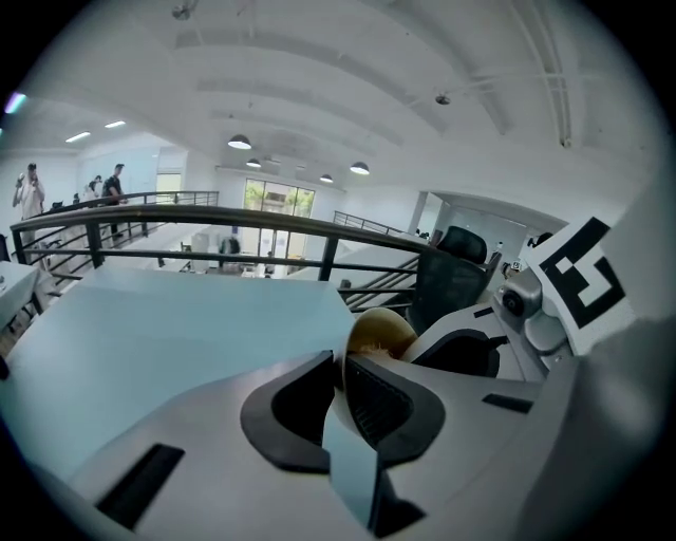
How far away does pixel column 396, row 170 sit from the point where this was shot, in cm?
414.3 cm
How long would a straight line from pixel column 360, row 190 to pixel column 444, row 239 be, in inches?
225.4 in
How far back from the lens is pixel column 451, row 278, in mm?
904 mm
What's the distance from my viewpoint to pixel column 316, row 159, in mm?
5662 mm
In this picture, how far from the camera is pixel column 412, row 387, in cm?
5.5 cm
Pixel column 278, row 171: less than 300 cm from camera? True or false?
false
